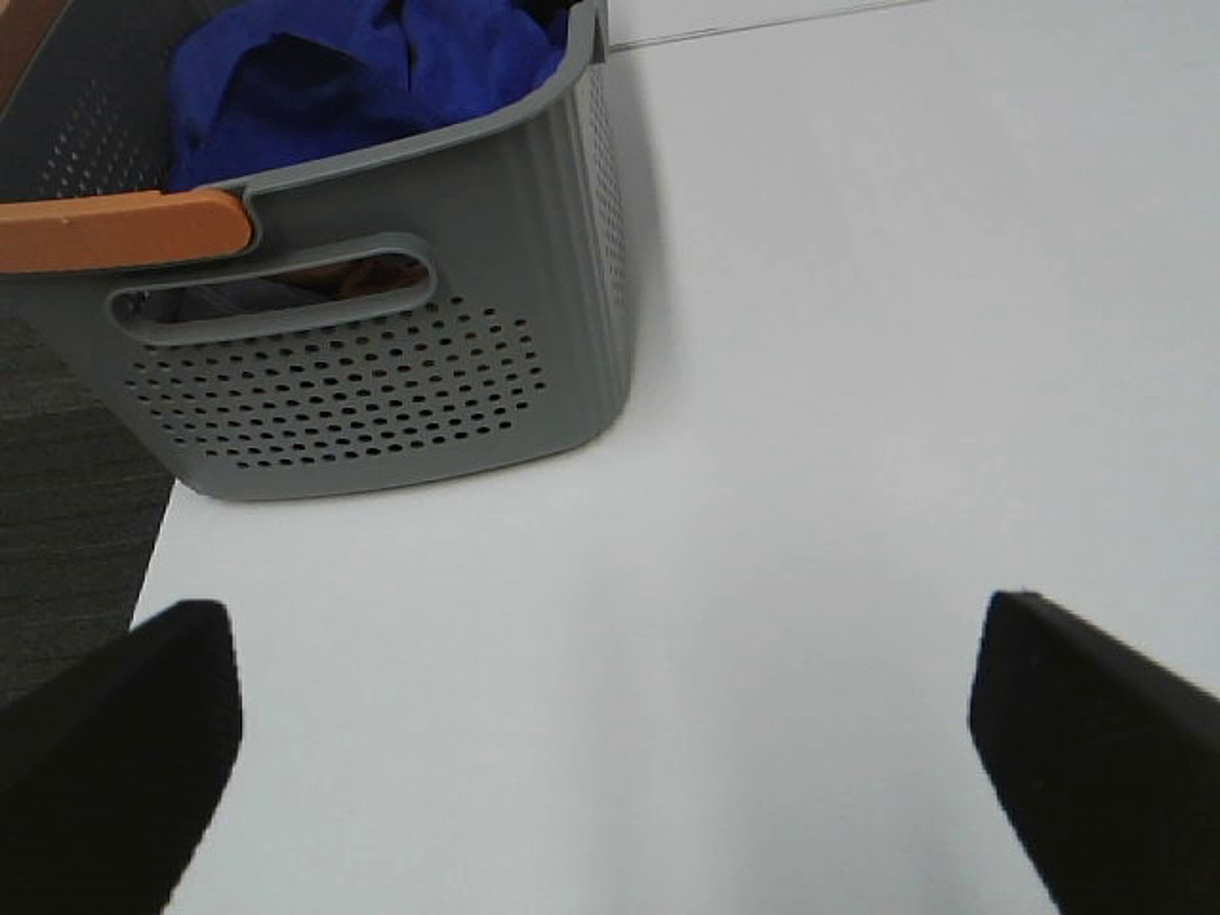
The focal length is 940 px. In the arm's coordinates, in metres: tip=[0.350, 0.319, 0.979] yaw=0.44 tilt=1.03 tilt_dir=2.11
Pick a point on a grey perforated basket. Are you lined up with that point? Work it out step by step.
Grey perforated basket: pixel (384, 384)
Going straight down, the gripper lands: below the image
Offset right in the image ≈ -0.117 m
Offset up in the image ≈ 0.203 m
Image right, in the arm's axes = (cos(yaw), sin(yaw)) = (cos(0.44), sin(0.44)) = (0.905, 0.426)
Image up, in the arm's axes = (-sin(yaw), cos(yaw)) = (-0.426, 0.905)
Move = offset right · image right + offset up · image up = -0.117 · (0.905, 0.426) + 0.203 · (-0.426, 0.905) = (-0.192, 0.134) m
Target = tip + move = (0.350, 0.319) + (-0.192, 0.134) = (0.158, 0.453) m
Length of the move = √((-0.192)² + 0.134²) = 0.234 m
Lined up (within 0.02 m)? 0.234 ≥ 0.02, so no
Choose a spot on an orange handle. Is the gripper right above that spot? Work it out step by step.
Orange handle: pixel (124, 229)
Going straight down, the gripper lands: below the image
Offset right in the image ≈ -0.169 m
Offset up in the image ≈ 0.190 m
Image right, in the arm's axes = (cos(yaw), sin(yaw)) = (cos(0.44), sin(0.44)) = (0.905, 0.426)
Image up, in the arm's axes = (-sin(yaw), cos(yaw)) = (-0.426, 0.905)
Move = offset right · image right + offset up · image up = -0.169 · (0.905, 0.426) + 0.190 · (-0.426, 0.905) = (-0.234, 0.100) m
Target = tip + move = (0.350, 0.319) + (-0.234, 0.100) = (0.116, 0.419) m
Length of the move = √((-0.234)² + 0.100²) = 0.254 m
Lined up (within 0.02 m)? 0.254 ≥ 0.02, so no
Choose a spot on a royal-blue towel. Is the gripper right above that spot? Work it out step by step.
Royal-blue towel: pixel (363, 77)
Going straight down, the gripper lands: below the image
Offset right in the image ≈ -0.144 m
Offset up in the image ≈ 0.384 m
Image right, in the arm's axes = (cos(yaw), sin(yaw)) = (cos(0.44), sin(0.44)) = (0.905, 0.426)
Image up, in the arm's axes = (-sin(yaw), cos(yaw)) = (-0.426, 0.905)
Move = offset right · image right + offset up · image up = -0.144 · (0.905, 0.426) + 0.384 · (-0.426, 0.905) = (-0.294, 0.286) m
Target = tip + move = (0.350, 0.319) + (-0.294, 0.286) = (0.056, 0.605) m
Length of the move = √((-0.294)² + 0.286²) = 0.410 m
Lined up (within 0.02 m)? 0.410 ≥ 0.02, so no
